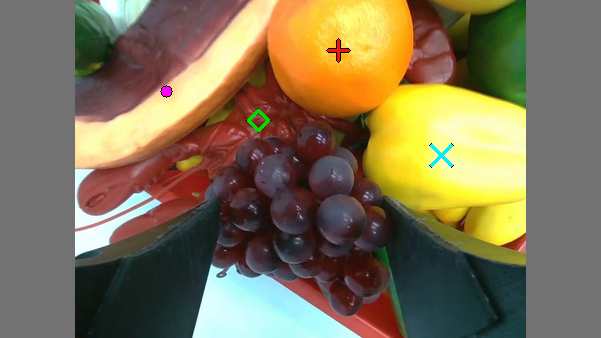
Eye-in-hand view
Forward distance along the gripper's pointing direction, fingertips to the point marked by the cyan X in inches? 0.4 inches
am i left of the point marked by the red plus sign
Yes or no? Yes
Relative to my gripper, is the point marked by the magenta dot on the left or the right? Left
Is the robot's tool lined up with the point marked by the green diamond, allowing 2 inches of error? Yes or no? Yes
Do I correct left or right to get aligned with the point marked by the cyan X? Right
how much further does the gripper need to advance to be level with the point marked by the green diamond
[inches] 2.6 inches
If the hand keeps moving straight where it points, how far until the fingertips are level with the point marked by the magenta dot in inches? 2.5 inches
